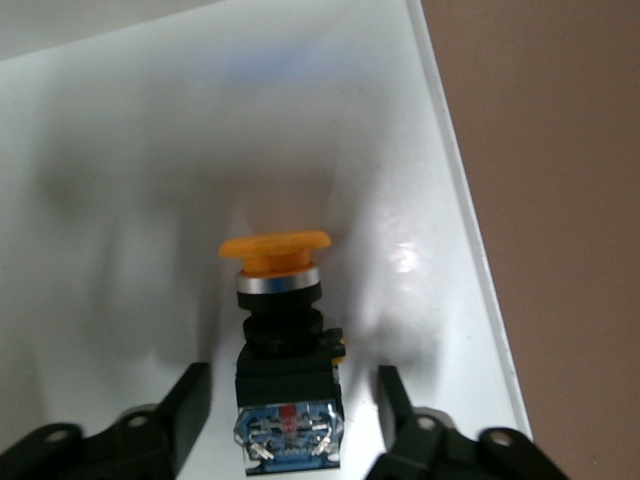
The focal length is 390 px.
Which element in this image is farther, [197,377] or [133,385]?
[133,385]

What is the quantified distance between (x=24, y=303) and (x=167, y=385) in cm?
7.0

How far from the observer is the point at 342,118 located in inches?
6.12

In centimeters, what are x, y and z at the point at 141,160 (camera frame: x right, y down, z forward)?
(-7.5, -3.4, 16.0)

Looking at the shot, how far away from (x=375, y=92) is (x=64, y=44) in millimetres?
131

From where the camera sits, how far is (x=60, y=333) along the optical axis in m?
0.162

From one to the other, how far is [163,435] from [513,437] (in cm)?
9.6

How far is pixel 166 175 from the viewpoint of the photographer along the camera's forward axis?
0.522 feet

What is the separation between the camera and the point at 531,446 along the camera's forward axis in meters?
0.100

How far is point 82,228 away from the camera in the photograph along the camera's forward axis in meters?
0.161

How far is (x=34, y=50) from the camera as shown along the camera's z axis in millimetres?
160

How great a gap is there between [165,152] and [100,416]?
0.115 meters

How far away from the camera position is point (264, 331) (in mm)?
130

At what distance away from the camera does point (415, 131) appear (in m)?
0.154

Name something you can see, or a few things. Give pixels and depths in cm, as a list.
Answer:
- button (283, 340): 12.9 cm

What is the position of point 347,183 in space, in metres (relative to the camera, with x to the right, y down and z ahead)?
(0.010, -0.023, 0.156)
